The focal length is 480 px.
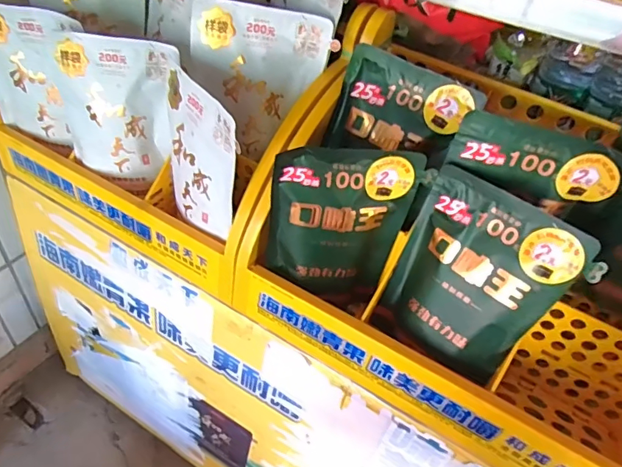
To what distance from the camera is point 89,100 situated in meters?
0.65

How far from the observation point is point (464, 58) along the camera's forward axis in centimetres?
70.7

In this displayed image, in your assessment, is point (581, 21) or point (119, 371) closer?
point (581, 21)

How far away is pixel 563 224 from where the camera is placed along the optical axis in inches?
18.90

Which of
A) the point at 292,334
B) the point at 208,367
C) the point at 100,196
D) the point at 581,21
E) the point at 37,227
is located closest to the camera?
the point at 581,21

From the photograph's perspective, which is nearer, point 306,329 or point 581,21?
point 581,21

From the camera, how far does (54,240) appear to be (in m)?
0.89

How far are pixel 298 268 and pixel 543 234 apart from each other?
0.27 metres

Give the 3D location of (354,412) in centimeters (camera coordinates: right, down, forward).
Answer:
(5.8, 24.3, 66.0)

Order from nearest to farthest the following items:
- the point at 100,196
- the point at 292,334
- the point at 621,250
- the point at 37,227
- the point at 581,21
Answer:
the point at 581,21 → the point at 621,250 → the point at 292,334 → the point at 100,196 → the point at 37,227

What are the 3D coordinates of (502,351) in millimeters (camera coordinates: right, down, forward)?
(207, 128, 542)

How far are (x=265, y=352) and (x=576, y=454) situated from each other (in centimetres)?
38.6

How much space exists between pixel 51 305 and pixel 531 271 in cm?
100.4

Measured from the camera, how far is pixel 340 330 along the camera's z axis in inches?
22.84

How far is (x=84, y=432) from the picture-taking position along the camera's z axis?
1215 millimetres

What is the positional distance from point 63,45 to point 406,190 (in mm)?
489

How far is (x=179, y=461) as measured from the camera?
1.17m

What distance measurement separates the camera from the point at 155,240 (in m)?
0.68

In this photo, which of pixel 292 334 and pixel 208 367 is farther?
pixel 208 367

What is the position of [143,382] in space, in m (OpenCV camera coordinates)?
(-0.359, 0.319, 0.999)

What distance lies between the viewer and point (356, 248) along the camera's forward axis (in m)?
0.58

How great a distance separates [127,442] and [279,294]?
883mm

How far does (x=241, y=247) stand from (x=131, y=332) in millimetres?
425
